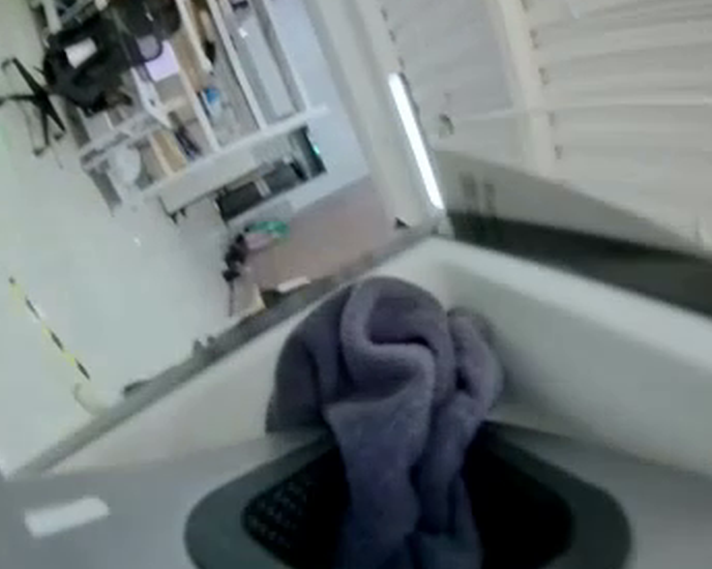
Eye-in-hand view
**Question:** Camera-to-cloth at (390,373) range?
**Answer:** 8.7 cm.

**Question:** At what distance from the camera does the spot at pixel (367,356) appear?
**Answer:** 8.9 cm.

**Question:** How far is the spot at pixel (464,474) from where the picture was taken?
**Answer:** 8.3 cm.

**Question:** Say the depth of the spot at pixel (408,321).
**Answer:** 9.6 cm.

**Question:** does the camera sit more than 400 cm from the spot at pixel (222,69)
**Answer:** No.

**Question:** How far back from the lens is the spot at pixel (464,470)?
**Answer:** 8.3 cm.

